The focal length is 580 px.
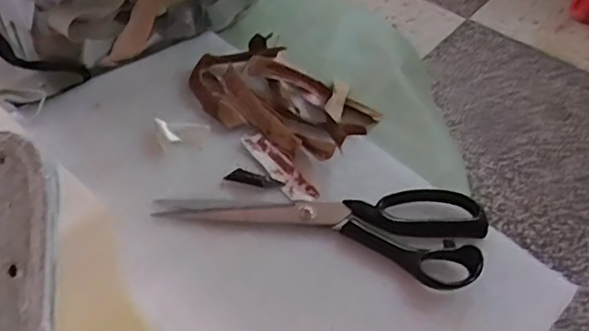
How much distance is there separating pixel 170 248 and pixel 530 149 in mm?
1422

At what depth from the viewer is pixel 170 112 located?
45.1cm

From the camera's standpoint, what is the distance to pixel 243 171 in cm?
41.6

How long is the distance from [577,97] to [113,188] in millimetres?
1779

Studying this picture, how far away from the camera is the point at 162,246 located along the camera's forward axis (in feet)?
1.228

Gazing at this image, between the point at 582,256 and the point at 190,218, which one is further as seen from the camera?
the point at 582,256

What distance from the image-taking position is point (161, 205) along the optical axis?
1.274 feet

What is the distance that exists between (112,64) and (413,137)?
26.5cm

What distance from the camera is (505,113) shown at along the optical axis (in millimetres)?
1676

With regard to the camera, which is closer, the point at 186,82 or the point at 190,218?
the point at 190,218

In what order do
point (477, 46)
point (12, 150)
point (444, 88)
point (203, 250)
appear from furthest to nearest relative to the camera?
point (477, 46)
point (444, 88)
point (203, 250)
point (12, 150)

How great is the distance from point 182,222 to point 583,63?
6.691 feet

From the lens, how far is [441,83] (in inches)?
68.78

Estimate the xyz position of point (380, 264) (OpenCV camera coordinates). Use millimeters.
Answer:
(55, 64, 378)

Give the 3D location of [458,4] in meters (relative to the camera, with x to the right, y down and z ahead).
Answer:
(0.664, -0.652, 2.362)

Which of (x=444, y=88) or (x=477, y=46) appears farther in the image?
(x=477, y=46)

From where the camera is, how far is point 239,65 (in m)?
0.484

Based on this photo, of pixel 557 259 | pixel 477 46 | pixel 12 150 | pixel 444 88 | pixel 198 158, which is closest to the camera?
pixel 12 150

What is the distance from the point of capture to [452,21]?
7.132 ft

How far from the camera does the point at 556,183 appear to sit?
4.913ft

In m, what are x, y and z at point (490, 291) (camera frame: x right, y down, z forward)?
(0.122, 0.078, 0.362)

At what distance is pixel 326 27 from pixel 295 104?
0.157 metres

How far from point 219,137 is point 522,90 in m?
1.559
